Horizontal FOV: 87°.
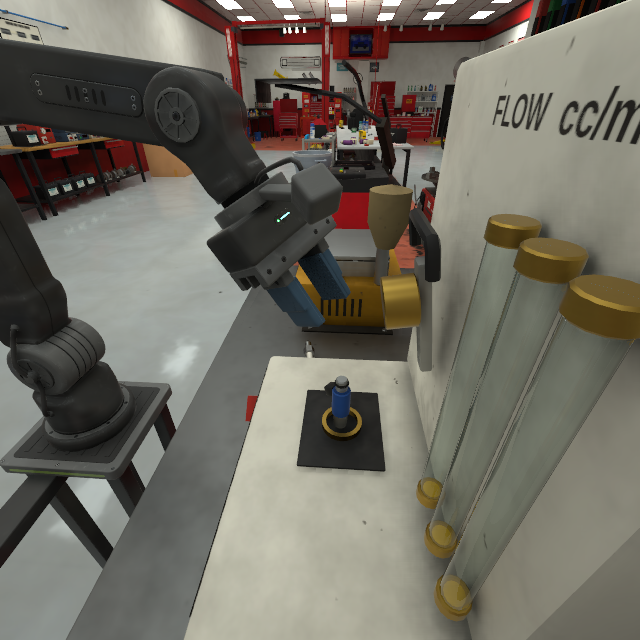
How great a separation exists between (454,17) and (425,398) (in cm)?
1837.5

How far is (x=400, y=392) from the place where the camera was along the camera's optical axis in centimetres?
47.5

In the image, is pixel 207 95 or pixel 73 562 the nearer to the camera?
pixel 207 95

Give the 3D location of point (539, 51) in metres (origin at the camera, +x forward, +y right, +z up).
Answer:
(0.187, 0.123, 0.150)

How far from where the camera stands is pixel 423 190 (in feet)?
12.961

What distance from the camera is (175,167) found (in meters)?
7.512

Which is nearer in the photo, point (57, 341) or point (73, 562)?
point (57, 341)

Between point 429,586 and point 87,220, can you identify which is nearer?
point 429,586

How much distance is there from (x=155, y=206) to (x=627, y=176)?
6.218 metres

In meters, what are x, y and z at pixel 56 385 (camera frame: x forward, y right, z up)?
(0.473, -0.373, -0.093)

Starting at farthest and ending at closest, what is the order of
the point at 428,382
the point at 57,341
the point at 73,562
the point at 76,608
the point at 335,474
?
1. the point at 73,562
2. the point at 76,608
3. the point at 57,341
4. the point at 428,382
5. the point at 335,474

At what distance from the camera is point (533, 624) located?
17.7cm

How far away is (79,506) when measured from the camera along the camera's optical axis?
0.623m

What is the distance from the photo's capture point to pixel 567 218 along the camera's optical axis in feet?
0.521

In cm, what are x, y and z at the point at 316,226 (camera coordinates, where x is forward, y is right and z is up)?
(29.7, -0.3, 8.3)

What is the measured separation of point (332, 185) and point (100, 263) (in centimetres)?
400.0

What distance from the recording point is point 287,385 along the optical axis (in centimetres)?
48.8

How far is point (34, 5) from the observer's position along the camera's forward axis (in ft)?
17.141

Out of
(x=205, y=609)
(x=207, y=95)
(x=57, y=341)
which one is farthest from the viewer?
(x=57, y=341)

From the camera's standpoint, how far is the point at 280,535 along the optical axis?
12.50 inches

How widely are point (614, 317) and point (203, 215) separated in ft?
17.697

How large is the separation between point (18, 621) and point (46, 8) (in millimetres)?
8220

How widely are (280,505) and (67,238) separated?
16.405 ft
